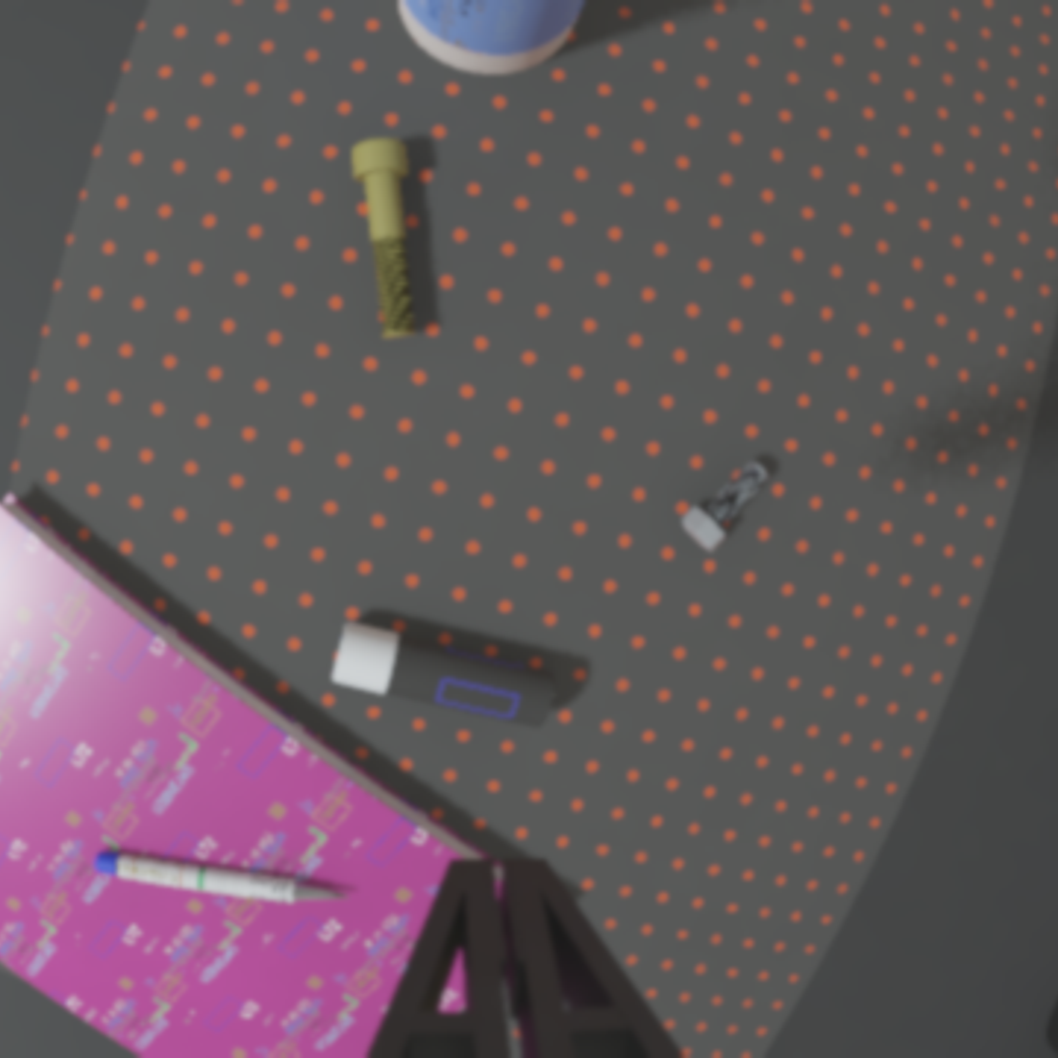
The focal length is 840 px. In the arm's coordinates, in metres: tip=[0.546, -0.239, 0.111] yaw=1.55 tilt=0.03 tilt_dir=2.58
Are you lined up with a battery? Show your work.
Battery: at (445, 677)
Going straight down, the gripper lands at: (448, 589)
Offset right in the picture ≈ -0.001 m
Offset up in the picture ≈ -0.022 m
Picture right, in the arm's axes = (cos(yaw), sin(yaw)) = (cos(1.55), sin(1.55)) = (0.021, 1.000)
Picture up, in the arm's axes = (-sin(yaw), cos(yaw)) = (-1.000, 0.021)
Move = offset right * picture right + offset up * picture up = -0.001 * (0.021, 1.000) + (-0.022) * (-1.000, 0.021) = (0.022, -0.001) m
Target = tip + move = (0.546, -0.239) + (0.022, -0.001) = (0.568, -0.240) m
Length of the move = sqrt(0.022^2 + (-0.001)^2) = 0.022 m
Lined up (within 0.02 m)? 0.022 >= 0.02, so no
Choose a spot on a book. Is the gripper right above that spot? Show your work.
Book: at (142, 765)
Going straight down, the gripper lands at: (448, 589)
Offset right in the picture ≈ -0.096 m
Offset up in the picture ≈ -0.057 m
Picture right, in the arm's axes = (cos(yaw), sin(yaw)) = (cos(1.55), sin(1.55)) = (0.021, 1.000)
Picture up, in the arm's axes = (-sin(yaw), cos(yaw)) = (-1.000, 0.021)
Move = offset right * picture right + offset up * picture up = -0.096 * (0.021, 1.000) + (-0.057) * (-1.000, 0.021) = (0.055, -0.097) m
Target = tip + move = (0.546, -0.239) + (0.055, -0.097) = (0.601, -0.336) m
Length of the move = sqrt(0.055^2 + (-0.097)^2) = 0.112 m
Lined up (within 0.02 m)? 0.112 >= 0.02, so no
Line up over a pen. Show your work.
Pen: at (210, 877)
Going straight down, the gripper lands at: (448, 589)
Offset right in the picture ≈ -0.075 m
Offset up in the picture ≈ -0.094 m
Picture right, in the arm's axes = (cos(yaw), sin(yaw)) = (cos(1.55), sin(1.55)) = (0.021, 1.000)
Picture up, in the arm's axes = (-sin(yaw), cos(yaw)) = (-1.000, 0.021)
Move = offset right * picture right + offset up * picture up = -0.075 * (0.021, 1.000) + (-0.094) * (-1.000, 0.021) = (0.092, -0.077) m
Target = tip + move = (0.546, -0.239) + (0.092, -0.077) = (0.638, -0.316) m
Length of the move = sqrt(0.092^2 + (-0.077)^2) = 0.120 m
Lined up before the move (within 0.02 m)? 0.120 >= 0.02, so no
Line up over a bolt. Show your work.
Bolt: at (724, 506)
Going straight down, the gripper lands at: (448, 589)
Offset right in the picture ≈ 0.083 m
Offset up in the picture ≈ 0.029 m
Picture right, in the arm's axes = (cos(yaw), sin(yaw)) = (cos(1.55), sin(1.55)) = (0.021, 1.000)
Picture up, in the arm's axes = (-sin(yaw), cos(yaw)) = (-1.000, 0.021)
Move = offset right * picture right + offset up * picture up = 0.083 * (0.021, 1.000) + 0.029 * (-1.000, 0.021) = (-0.027, 0.084) m
Target = tip + move = (0.546, -0.239) + (-0.027, 0.084) = (0.519, -0.155) m
Length of the move = sqrt((-0.027)^2 + 0.084^2) = 0.088 m
Lined up before the move (within 0.02 m)? 0.088 >= 0.02, so no
